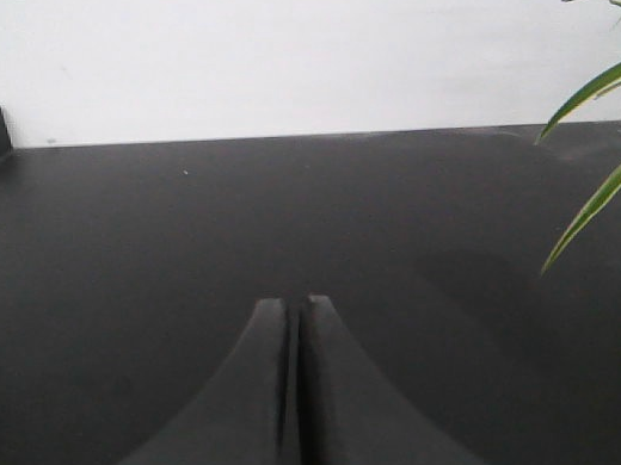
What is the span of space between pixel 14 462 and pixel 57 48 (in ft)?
2.013

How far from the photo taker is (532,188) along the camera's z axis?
0.675 meters

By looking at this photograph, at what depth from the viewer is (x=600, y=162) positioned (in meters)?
0.740

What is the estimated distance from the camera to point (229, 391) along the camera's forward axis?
84mm

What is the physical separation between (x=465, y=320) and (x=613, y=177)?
0.507 ft

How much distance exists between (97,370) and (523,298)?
1.100 feet

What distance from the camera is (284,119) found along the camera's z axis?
856mm

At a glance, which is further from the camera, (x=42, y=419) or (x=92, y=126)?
(x=92, y=126)

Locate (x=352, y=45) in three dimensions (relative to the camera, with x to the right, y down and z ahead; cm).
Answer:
(5.9, -26.2, 80.7)

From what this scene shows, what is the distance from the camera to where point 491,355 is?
426 millimetres

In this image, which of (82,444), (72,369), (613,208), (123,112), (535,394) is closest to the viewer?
(82,444)

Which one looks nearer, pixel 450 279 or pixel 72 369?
pixel 72 369

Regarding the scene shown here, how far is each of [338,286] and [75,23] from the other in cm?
54.9

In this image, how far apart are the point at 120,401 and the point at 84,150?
0.532 metres

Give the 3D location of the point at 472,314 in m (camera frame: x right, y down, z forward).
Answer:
(0.127, 0.064, 0.469)

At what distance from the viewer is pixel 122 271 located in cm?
54.2

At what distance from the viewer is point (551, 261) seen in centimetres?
48.7

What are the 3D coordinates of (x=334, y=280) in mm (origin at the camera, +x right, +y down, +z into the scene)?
(21, 43, 518)

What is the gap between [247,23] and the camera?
784mm

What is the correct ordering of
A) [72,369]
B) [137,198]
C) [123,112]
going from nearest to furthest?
[72,369] → [137,198] → [123,112]

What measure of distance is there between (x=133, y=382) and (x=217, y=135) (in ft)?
1.683

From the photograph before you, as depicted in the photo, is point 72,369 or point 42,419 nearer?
point 42,419

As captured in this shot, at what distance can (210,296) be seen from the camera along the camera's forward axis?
1.644ft
